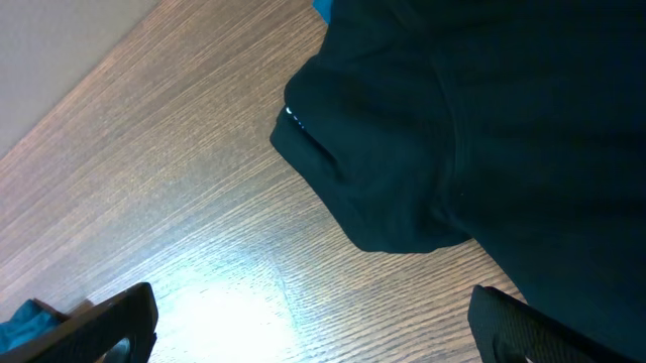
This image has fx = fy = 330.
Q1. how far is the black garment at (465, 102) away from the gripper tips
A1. 15.2 centimetres

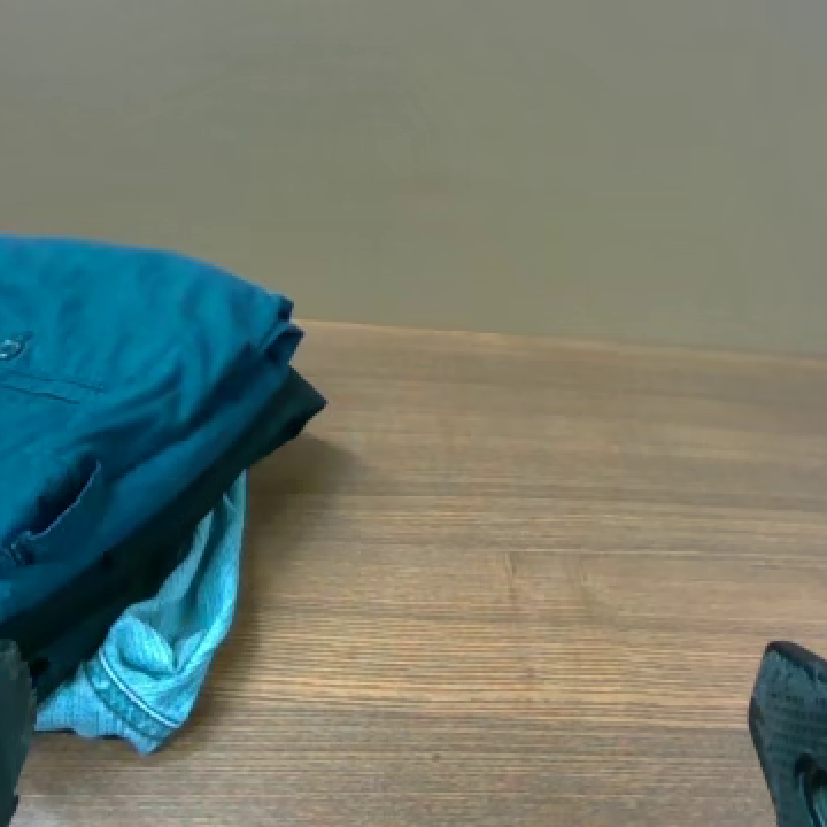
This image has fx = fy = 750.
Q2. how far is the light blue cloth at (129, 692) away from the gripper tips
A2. 19.7 centimetres

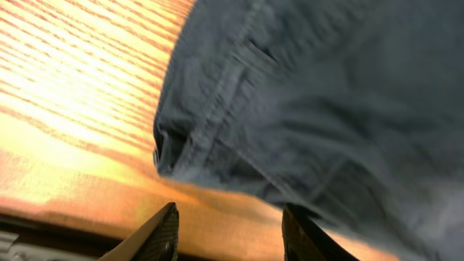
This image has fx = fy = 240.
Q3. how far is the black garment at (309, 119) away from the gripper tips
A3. 11.3 centimetres

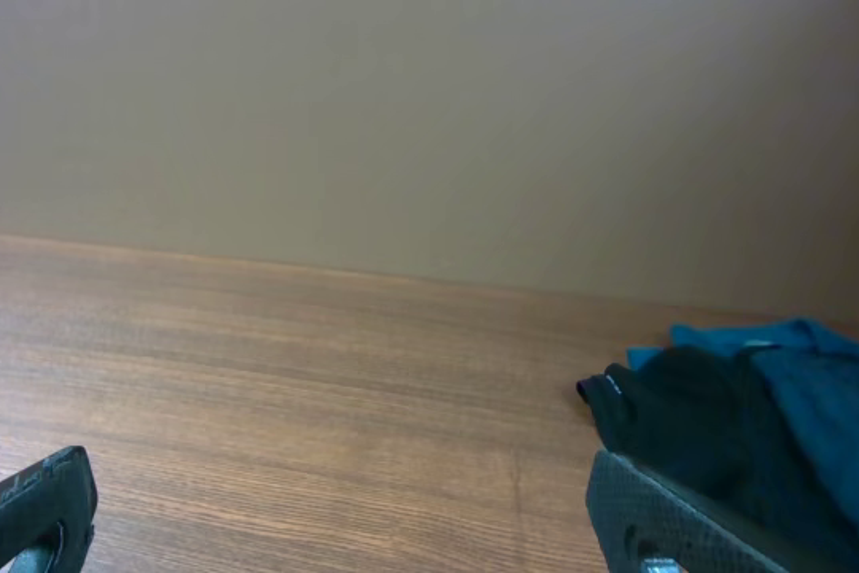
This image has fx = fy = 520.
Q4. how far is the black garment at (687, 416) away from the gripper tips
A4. 39.4 centimetres

